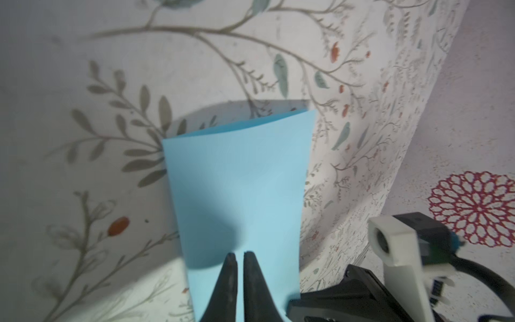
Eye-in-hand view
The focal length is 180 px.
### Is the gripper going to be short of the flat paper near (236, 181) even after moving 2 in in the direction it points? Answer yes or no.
no

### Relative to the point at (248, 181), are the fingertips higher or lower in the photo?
lower

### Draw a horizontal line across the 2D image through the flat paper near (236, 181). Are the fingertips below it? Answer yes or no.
yes

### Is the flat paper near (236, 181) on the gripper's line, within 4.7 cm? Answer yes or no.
yes

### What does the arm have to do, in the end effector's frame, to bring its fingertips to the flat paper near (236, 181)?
left 0.1 in / up 1.4 in / forward 0.7 in

